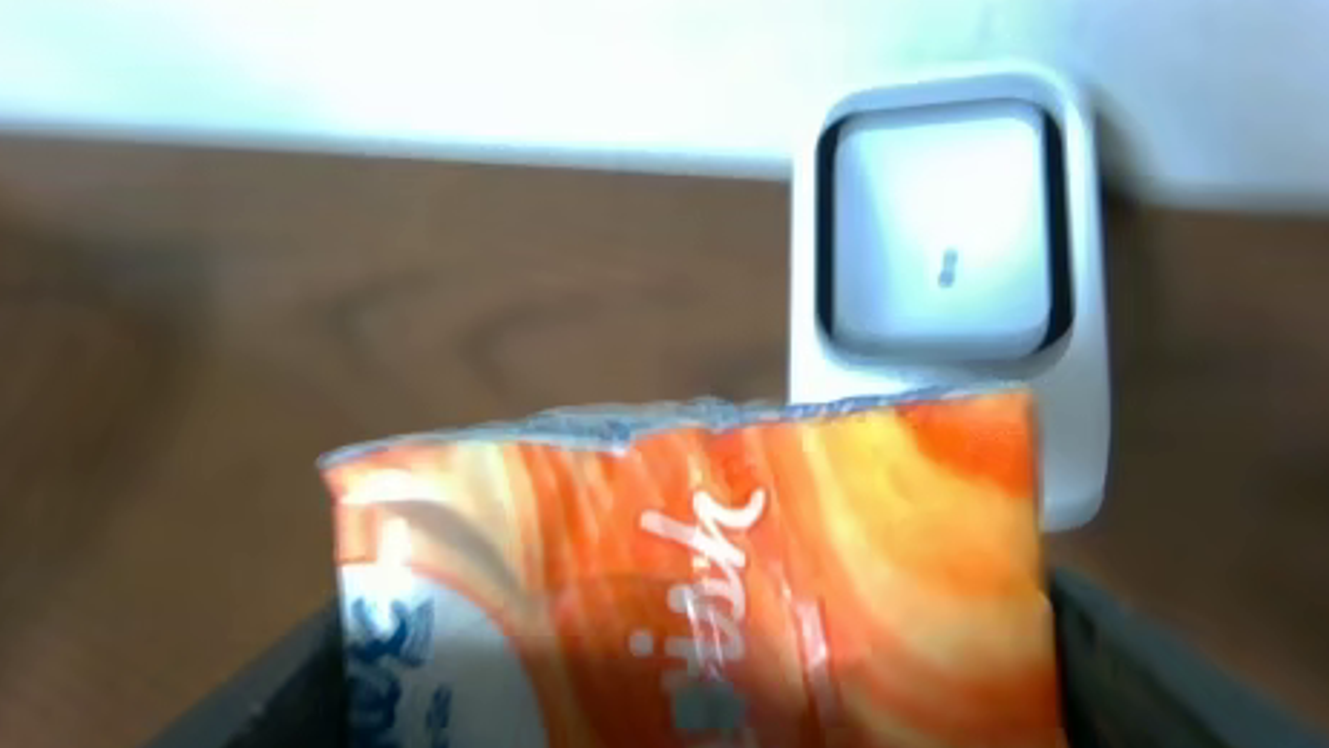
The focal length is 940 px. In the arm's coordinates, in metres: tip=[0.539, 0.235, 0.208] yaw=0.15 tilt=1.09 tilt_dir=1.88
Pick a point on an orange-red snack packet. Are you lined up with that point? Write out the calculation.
Orange-red snack packet: at (697, 614)
Going straight down, the gripper lands at: (677, 664)
Error right in the image ≈ 0.008 m
Error up in the image ≈ -0.002 m
Image right, in the arm's axes = (cos(yaw), sin(yaw)) = (cos(0.15), sin(0.15)) = (0.989, 0.149)
Image up, in the arm's axes = (-sin(yaw), cos(yaw)) = (-0.149, 0.989)
Move = error right × image right + error up × image up = 0.008 × (0.989, 0.149) + (-0.002) × (-0.149, 0.989) = (0.008, -0.001) m
Target = tip + move = (0.539, 0.235) + (0.008, -0.001) = (0.547, 0.234) m
Distance to move = √(0.008² + (-0.001)²) = 0.008 m
Lined up (within 0.02 m)? 0.008 < 0.02, so yes
